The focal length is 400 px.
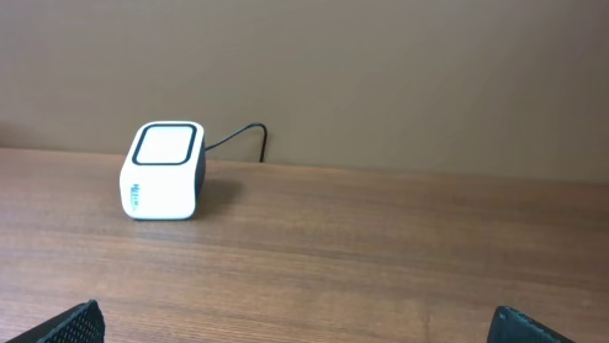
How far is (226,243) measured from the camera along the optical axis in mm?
441

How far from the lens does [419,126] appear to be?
59.6cm

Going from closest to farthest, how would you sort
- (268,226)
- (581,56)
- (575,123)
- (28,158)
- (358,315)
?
(358,315), (268,226), (581,56), (575,123), (28,158)

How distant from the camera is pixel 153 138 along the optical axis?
20.12 inches

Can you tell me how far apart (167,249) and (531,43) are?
52.3 cm

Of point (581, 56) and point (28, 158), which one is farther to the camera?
point (28, 158)

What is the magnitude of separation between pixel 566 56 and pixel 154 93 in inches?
23.08

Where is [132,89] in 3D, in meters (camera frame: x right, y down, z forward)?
(-0.271, -0.129, 0.624)

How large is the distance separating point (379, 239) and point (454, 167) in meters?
0.233

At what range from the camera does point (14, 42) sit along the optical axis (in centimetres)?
61.2

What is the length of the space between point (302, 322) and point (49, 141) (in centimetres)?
58.9

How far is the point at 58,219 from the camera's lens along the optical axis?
480mm

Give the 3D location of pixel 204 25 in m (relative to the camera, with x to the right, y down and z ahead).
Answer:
(-0.144, -0.208, 0.569)

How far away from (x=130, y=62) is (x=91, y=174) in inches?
7.11

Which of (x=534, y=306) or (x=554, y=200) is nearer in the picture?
(x=534, y=306)

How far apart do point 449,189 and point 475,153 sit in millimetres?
79

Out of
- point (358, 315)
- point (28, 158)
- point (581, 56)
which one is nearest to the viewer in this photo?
point (358, 315)

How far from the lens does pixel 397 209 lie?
52.1 centimetres

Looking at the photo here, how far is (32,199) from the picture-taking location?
20.64 inches

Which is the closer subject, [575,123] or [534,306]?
[534,306]

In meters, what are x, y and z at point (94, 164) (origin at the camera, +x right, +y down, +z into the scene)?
(-0.338, -0.011, 0.632)

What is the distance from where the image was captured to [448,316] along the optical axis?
34.9cm

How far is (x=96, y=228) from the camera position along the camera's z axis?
1.524 ft
